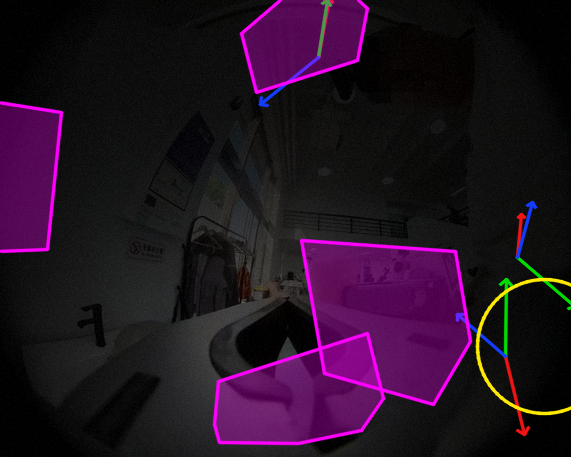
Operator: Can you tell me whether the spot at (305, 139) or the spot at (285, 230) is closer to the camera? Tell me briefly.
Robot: The spot at (305, 139) is nearer.
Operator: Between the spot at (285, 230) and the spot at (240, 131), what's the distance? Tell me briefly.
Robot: 379 centimetres
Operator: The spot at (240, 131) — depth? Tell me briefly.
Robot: The depth is 217 centimetres.
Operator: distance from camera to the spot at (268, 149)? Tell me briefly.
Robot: 375 centimetres.
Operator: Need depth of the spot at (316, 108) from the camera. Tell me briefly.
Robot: About 283 centimetres from the camera.
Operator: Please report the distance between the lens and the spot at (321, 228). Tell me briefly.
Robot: I'd estimate 527 centimetres.
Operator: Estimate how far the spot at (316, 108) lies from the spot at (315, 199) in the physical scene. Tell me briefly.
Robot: Just about 344 centimetres.
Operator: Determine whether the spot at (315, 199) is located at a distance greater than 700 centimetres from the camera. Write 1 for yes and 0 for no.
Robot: 0
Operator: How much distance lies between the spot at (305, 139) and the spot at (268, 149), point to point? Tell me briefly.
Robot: About 143 centimetres.
